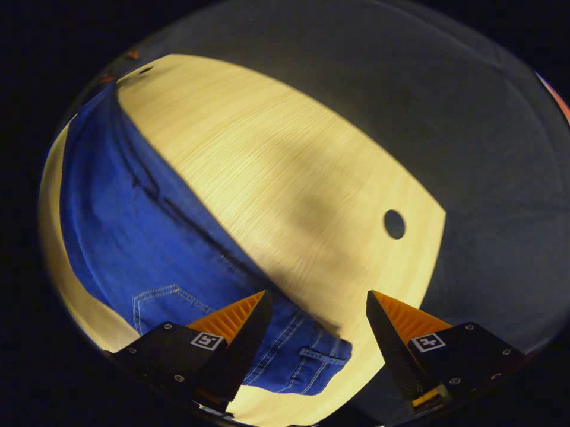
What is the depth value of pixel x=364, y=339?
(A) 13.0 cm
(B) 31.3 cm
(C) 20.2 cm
(C) 20.2 cm

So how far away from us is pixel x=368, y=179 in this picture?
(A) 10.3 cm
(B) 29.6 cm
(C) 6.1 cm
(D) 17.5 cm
(B) 29.6 cm

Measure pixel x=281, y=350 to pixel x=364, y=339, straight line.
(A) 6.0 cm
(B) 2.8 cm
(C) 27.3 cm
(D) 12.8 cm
(D) 12.8 cm

